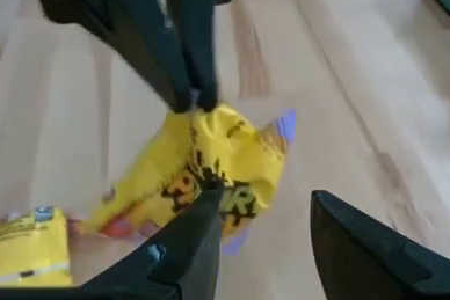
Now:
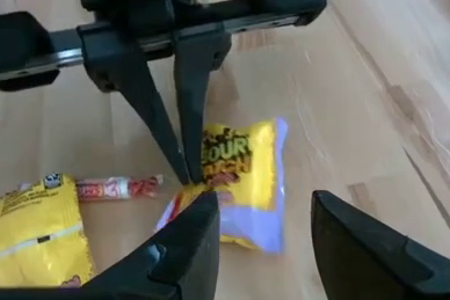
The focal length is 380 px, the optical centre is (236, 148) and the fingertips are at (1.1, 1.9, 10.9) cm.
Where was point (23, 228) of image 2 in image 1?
[8, 261]
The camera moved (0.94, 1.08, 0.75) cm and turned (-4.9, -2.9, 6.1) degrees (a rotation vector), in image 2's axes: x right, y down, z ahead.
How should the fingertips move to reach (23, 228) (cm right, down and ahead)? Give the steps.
In image 1: (8, 261)
Lens distortion: small
With the camera's turn undone = (8, 261) rotated by (4.9, 2.9, -6.1) degrees = (49, 245)
Disparity in x = 49 - 23 = 26 px
Pixels from centre = 49 - 236 = -187 px
Depth = (focal length * move right - pixels from centre * move ahead) / disparity = (380 * 0.94 - (-187) * 0.75) / 26 = (357.2 - (-140.25)) / 26 = 497.45 / 26 = 19.1 cm
Right of the camera = (x - centre x) * depth / focal length = (23 - 236) * 19.1 / 380 = -10.7 cm
Down from the camera = (y - centre y) * depth / focal length = (228 - 148) * 19.1 / 380 = 4.0 cm
Offset = (right, down, depth) - fingertips = (-10.7, 4.0, 19.1) - (1.1, 1.9, 10.9) = (-11.8, 2.1, 8.2) cm
Would closing now pinch that exact spot? no
